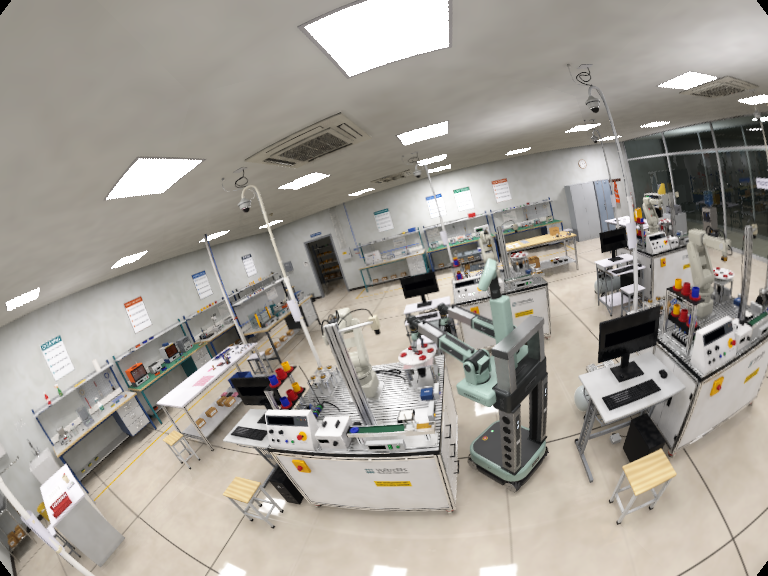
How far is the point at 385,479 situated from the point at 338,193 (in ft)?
19.583

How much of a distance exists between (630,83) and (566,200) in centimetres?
691.9

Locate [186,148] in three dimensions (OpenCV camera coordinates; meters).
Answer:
(-1.240, -0.876, 1.329)

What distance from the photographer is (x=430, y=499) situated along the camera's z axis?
1.621 meters

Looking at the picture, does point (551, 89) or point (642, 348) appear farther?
point (551, 89)

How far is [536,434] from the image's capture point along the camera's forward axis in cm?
176.5

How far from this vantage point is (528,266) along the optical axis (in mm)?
3872

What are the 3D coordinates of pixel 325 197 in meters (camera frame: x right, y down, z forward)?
(-1.363, -2.109, 6.292)

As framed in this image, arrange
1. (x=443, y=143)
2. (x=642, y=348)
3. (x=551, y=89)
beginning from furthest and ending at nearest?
(x=443, y=143)
(x=551, y=89)
(x=642, y=348)

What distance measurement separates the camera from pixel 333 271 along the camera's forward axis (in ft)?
42.550

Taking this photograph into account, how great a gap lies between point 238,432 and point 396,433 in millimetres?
1636

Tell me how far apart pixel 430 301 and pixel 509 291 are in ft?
4.058

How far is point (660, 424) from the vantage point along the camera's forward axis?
1.318 meters

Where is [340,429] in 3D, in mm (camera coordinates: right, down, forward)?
(-281, 914, 1664)

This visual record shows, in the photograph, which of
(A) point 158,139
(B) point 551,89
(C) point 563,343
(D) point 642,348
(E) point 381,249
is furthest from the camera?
(E) point 381,249

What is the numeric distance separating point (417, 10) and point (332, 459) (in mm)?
2507

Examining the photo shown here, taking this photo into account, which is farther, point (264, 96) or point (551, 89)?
point (551, 89)

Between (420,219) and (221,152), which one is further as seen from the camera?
(420,219)

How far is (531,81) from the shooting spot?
1.697m

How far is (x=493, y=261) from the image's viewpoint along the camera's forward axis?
1.527m

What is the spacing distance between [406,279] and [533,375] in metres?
2.757

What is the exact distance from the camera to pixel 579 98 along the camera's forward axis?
2.142 m

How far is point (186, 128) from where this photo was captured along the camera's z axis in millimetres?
1111
